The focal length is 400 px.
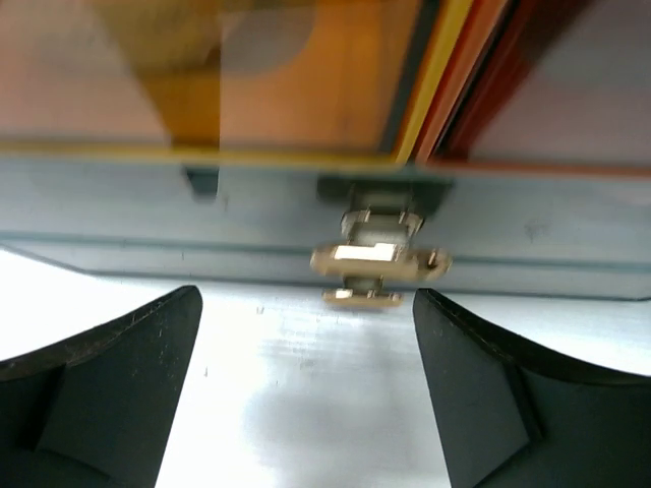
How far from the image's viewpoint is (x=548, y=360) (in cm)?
7.9

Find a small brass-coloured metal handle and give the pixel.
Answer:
(376,262)

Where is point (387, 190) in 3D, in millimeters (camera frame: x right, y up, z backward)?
(18, 16, -110)

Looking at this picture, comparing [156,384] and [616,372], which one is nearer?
[616,372]

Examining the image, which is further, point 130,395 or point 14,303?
point 14,303

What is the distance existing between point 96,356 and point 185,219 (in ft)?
0.225

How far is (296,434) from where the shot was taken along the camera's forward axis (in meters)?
0.217

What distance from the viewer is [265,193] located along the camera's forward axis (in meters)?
0.118

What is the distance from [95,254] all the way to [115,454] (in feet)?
0.430

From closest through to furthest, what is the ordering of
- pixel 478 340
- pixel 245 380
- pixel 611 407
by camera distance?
pixel 611 407
pixel 478 340
pixel 245 380

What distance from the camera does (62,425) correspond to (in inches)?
2.80

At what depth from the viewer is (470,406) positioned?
0.095 metres

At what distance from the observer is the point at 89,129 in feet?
0.304

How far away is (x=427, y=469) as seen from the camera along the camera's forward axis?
210mm

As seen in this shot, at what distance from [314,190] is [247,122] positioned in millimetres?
33

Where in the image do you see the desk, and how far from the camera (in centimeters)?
(305, 407), 22.0 centimeters

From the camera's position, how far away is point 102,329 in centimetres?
9.8

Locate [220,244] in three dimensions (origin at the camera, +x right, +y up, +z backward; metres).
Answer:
(-0.043, 0.002, -0.169)

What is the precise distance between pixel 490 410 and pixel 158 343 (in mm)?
88
